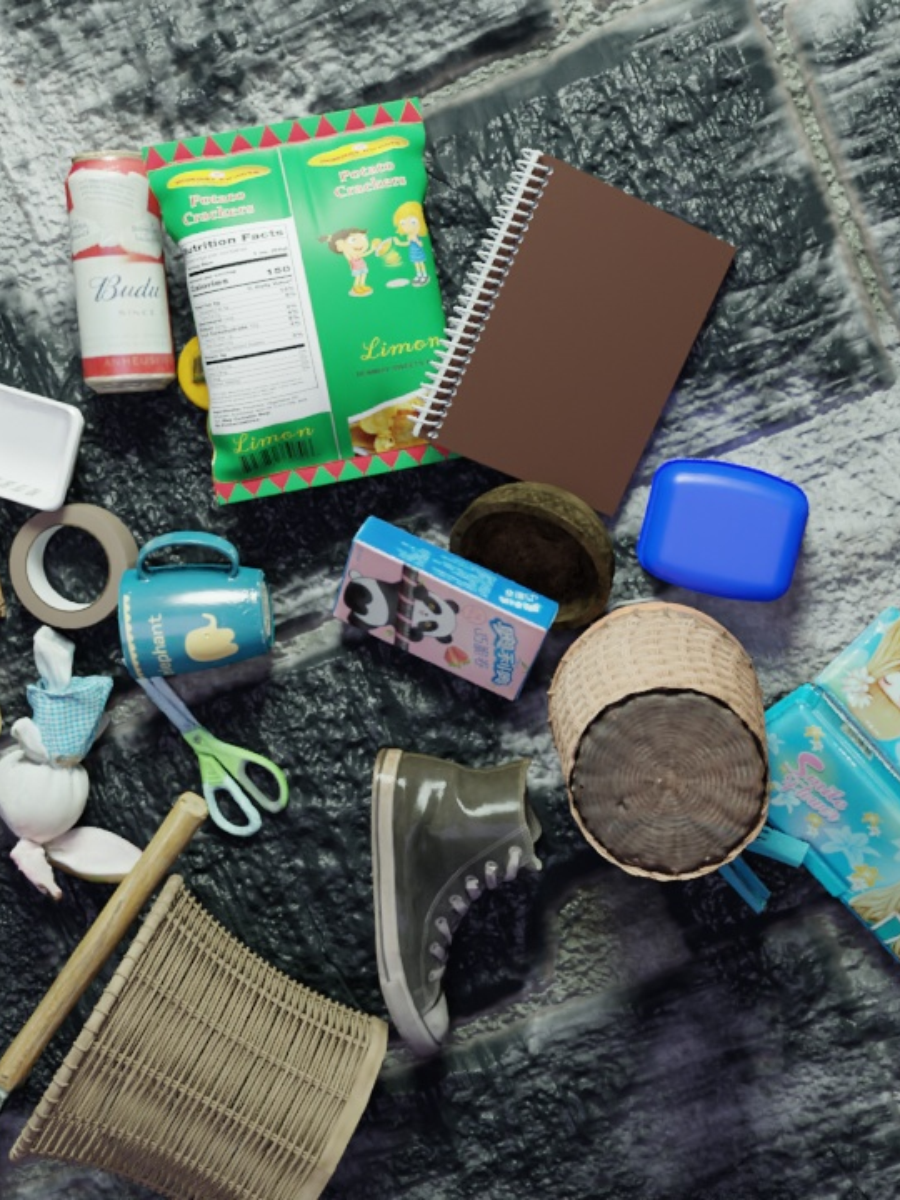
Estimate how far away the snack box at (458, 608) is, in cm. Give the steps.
Edge pixels: (347, 562), (539, 652)
Physical size ≈ 15.5 cm
Size in the image = √((539 − 347)² + (652 − 562)²) = 212 px
Focal length ≈ 1530 px
Depth = focal length × physical size / size in the image = 1530 × 15.5 / 212 = 111.9 cm
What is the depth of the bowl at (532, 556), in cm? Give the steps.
Edge pixels: (467, 507), (607, 611)
Physical size ≈ 12.6 cm
Size in the image = √((607 − 467)² + (611 − 507)²) = 174 px
Depth = focal length × physical size / size in the image = 1530 × 12.6 / 174 = 110.8 cm
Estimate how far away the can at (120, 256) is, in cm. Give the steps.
Edge pixels: (107, 152), (130, 391)
Physical size ≈ 17.6 cm
Size in the image = √((130 − 107)² + (391 − 152)²) = 240 px
Depth = focal length × physical size / size in the image = 1530 × 17.6 / 240 = 112.2 cm
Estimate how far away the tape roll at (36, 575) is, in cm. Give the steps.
Edge pixels: (8, 558), (136, 558)
Physical size ≈ 9.8 cm
Size in the image = 136 − 8 = 128 px
Depth = focal length × physical size / size in the image = 1530 × 9.8 / 128 = 117.1 cm
